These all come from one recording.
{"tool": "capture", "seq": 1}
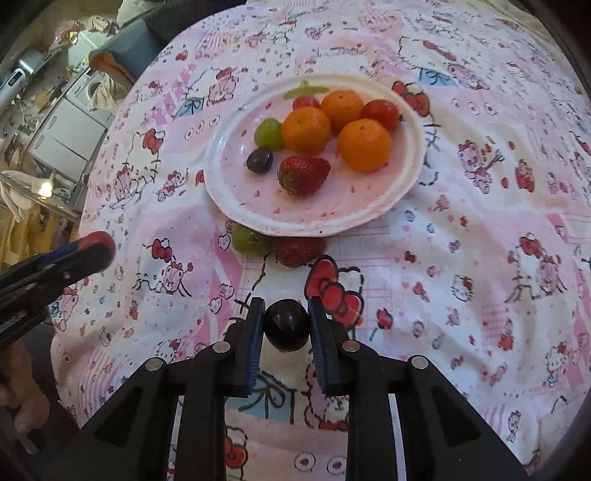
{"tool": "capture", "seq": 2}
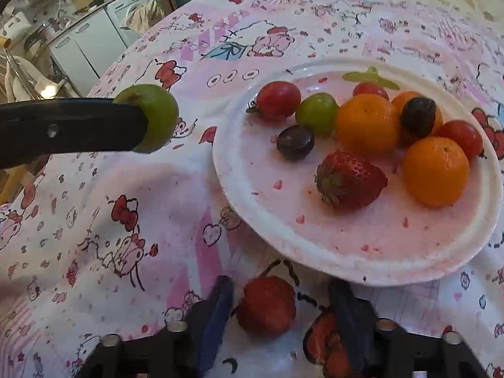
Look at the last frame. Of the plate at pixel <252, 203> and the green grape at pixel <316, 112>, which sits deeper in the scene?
The green grape
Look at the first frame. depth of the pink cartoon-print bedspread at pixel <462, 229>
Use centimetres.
12.5cm
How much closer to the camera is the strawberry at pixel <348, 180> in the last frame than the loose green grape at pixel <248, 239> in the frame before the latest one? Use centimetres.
4.7cm
